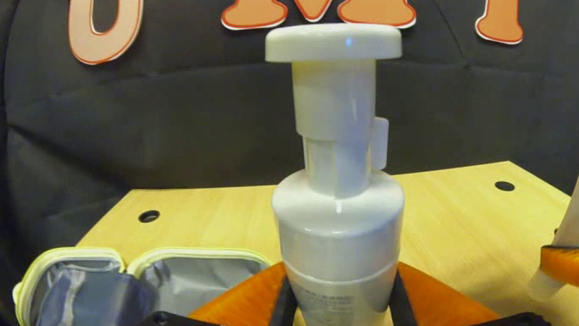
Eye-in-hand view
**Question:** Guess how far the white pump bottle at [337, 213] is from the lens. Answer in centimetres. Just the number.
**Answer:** 8.2

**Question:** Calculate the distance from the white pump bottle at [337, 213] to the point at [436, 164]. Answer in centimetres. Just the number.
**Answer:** 65.9

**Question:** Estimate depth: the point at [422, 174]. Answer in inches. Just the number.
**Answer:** 25.1

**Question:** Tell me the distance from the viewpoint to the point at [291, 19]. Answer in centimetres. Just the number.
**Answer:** 44.9

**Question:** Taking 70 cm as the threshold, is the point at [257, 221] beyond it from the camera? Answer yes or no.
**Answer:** no

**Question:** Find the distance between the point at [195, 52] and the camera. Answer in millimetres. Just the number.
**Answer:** 491

